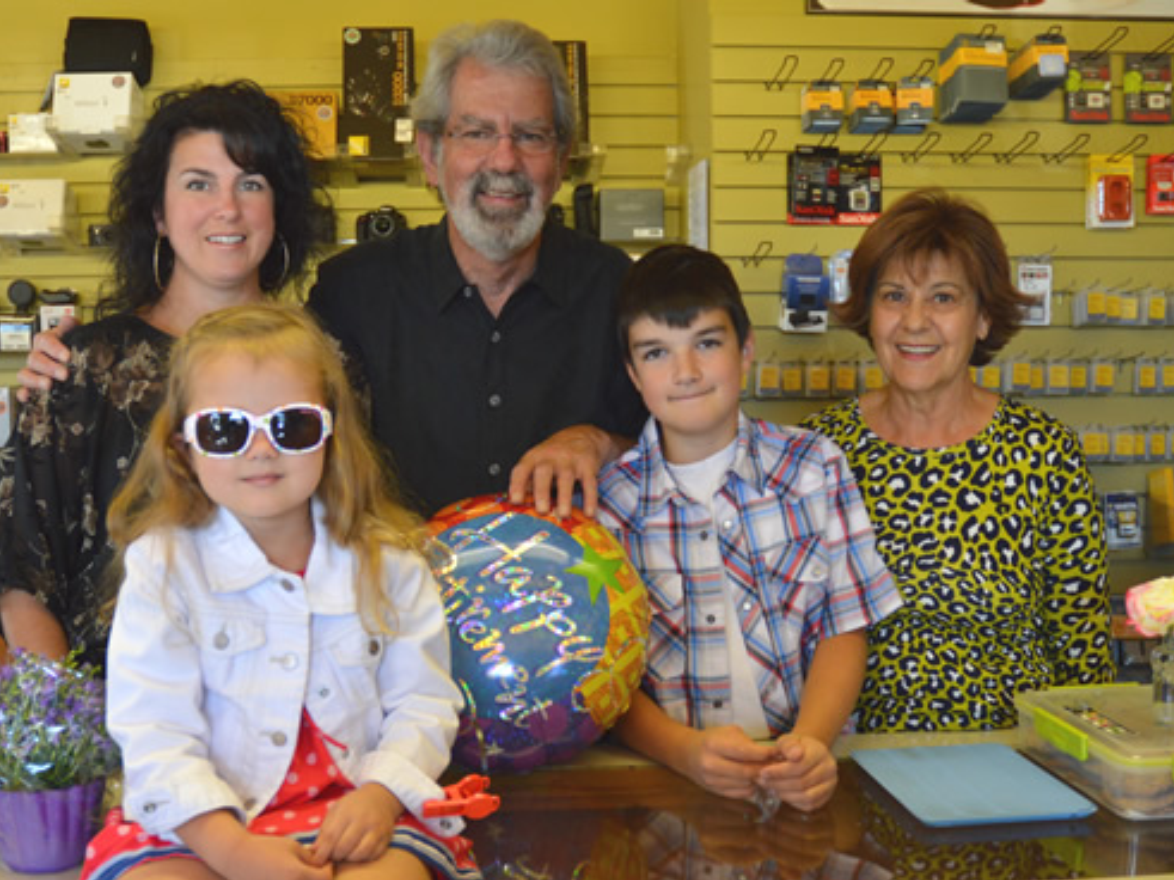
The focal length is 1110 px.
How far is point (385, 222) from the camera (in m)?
4.219
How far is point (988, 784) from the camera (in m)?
1.566
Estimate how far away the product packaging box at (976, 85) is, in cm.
388.3
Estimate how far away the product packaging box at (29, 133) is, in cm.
431.1
